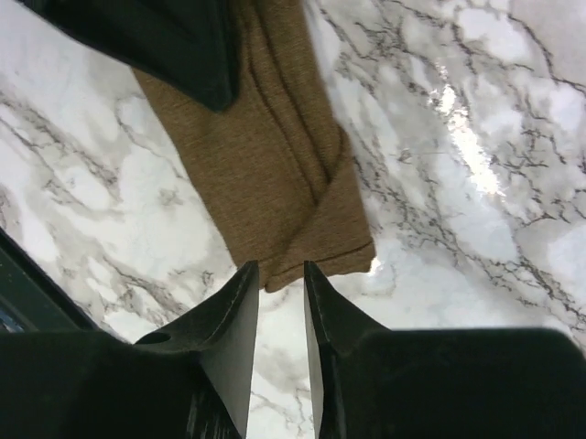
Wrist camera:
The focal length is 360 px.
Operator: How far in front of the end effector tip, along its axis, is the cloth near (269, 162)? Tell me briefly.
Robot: 60 mm from the fingertips.
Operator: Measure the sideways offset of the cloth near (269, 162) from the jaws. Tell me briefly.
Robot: 7 mm to the left or so.
